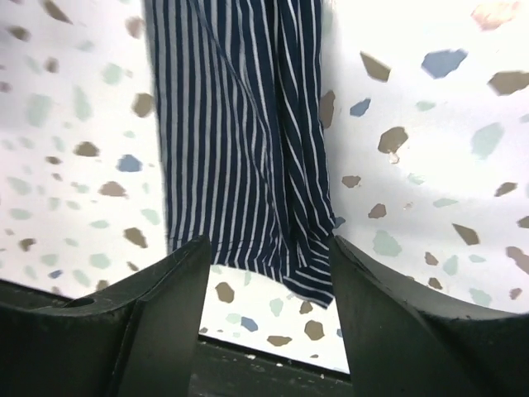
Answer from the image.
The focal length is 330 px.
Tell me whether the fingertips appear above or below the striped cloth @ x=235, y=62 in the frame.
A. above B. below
B

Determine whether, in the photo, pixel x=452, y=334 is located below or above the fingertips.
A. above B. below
B

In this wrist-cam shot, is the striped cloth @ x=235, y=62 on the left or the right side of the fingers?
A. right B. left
B

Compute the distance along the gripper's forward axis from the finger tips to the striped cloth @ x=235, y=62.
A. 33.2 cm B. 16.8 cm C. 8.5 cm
C

